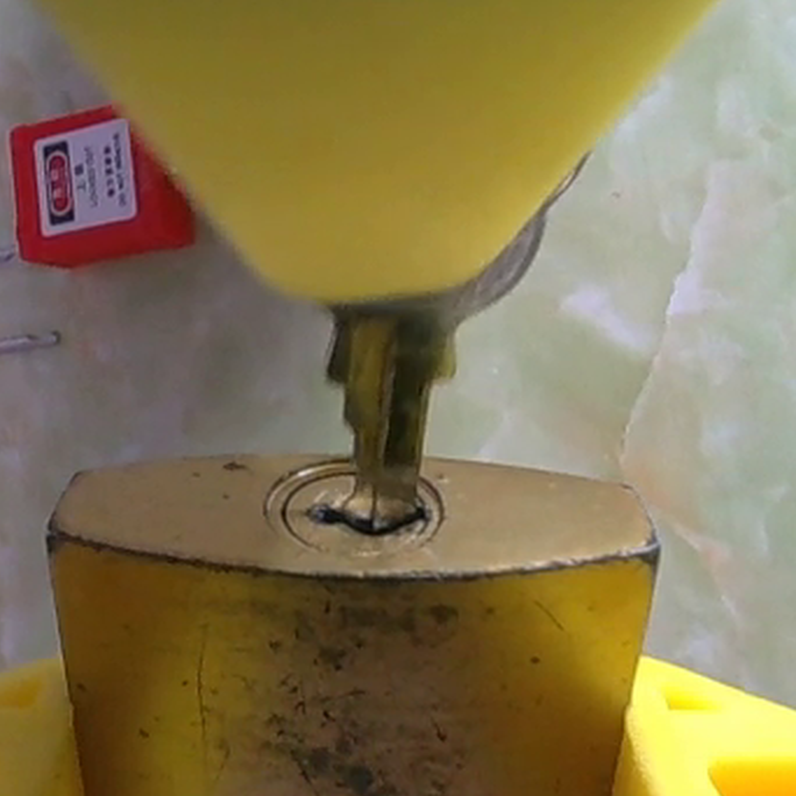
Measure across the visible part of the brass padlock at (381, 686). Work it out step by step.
Actual size ~ 4.5 cm
Opposite edges: (68, 677), (629, 694)
Apparent size = sqrt((629 - 68)**2 + (694 - 677)**2) = 561 px
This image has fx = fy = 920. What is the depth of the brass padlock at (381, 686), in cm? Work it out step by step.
Distance from the camera = focal length * actual size / apparent size = 920 * 4.5 / 561 = 7.4 cm
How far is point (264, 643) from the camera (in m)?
0.067
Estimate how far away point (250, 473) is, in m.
0.082
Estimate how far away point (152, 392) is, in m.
0.263
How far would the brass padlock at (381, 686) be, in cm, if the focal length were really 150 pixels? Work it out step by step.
Distance from the camera = focal length * actual size / apparent size = 150 * 4.5 / 561 = 1.2 cm
